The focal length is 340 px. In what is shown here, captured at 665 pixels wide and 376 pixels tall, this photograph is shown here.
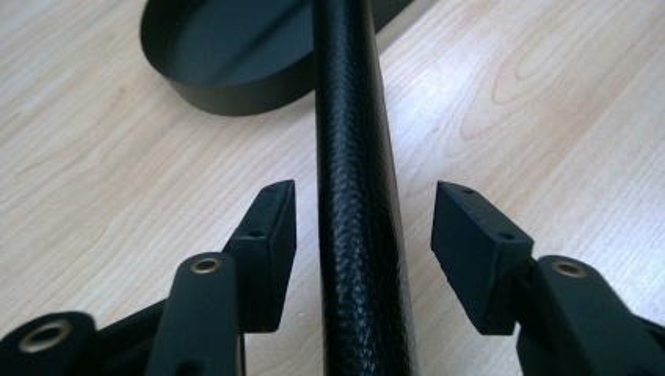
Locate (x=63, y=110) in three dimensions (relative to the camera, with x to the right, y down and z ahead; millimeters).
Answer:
(-211, -61, 265)

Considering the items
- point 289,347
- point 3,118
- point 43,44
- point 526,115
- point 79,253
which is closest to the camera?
point 289,347

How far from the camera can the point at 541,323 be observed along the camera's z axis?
63 mm

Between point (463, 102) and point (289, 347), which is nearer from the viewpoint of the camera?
point (289, 347)

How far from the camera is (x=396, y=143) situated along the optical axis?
0.654ft

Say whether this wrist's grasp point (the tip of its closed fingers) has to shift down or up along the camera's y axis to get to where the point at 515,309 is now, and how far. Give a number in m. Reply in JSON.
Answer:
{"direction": "down", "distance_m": 0.019}

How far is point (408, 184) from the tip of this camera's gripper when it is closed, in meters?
0.082

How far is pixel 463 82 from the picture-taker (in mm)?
207

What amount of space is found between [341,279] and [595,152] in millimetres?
169

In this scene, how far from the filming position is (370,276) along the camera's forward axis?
3.18 inches

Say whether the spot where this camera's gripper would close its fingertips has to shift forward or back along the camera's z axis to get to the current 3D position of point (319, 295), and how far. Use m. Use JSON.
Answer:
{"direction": "forward", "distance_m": 0.061}

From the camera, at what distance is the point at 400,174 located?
0.191m

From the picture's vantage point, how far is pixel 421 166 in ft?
0.626

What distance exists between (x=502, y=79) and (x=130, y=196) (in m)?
0.244

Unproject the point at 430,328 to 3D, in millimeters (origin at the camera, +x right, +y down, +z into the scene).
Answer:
(46, 65, 159)

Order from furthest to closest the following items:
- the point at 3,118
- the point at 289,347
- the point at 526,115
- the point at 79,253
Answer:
the point at 3,118 > the point at 79,253 > the point at 526,115 > the point at 289,347

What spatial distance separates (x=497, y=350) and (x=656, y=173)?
118 millimetres

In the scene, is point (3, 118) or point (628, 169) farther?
point (3, 118)

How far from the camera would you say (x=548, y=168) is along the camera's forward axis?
0.580 feet

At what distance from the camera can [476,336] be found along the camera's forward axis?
0.505 ft

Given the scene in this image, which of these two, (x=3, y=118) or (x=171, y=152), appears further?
(x=3, y=118)

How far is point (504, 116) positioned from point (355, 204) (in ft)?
0.479

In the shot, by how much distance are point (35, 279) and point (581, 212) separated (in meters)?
0.313

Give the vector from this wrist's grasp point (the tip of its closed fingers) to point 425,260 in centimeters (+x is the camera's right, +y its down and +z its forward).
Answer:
(3.7, 2.9, 5.7)

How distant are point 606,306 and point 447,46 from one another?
19.9 centimetres

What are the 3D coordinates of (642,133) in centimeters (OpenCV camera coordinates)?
(16.0, -2.8, 17.4)

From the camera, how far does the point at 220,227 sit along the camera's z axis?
0.655 ft
